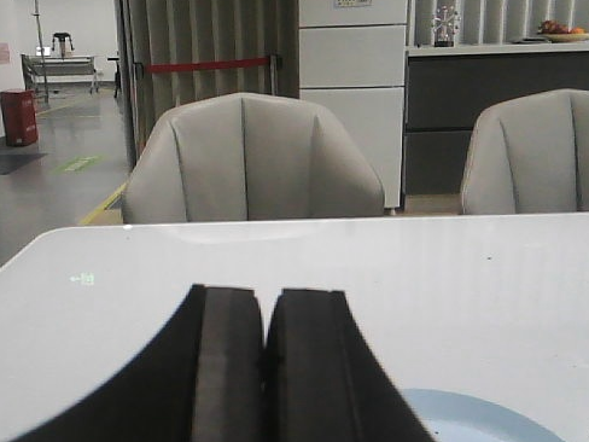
Seen from the camera, of the point at [501, 301] and the point at [375, 367] the further one is the point at [501, 301].
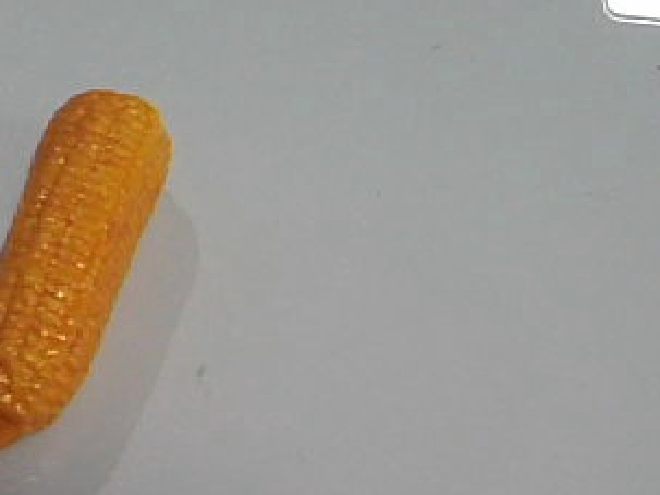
Seen from the camera, of the point at [277, 330] and the point at [410, 68] the further one is the point at [410, 68].
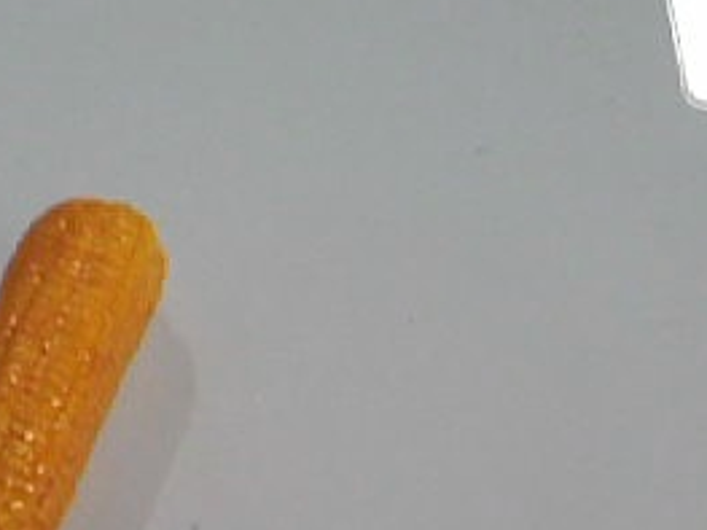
Seen from the camera, of the point at [608, 509] and the point at [6, 450] the further one is the point at [608, 509].
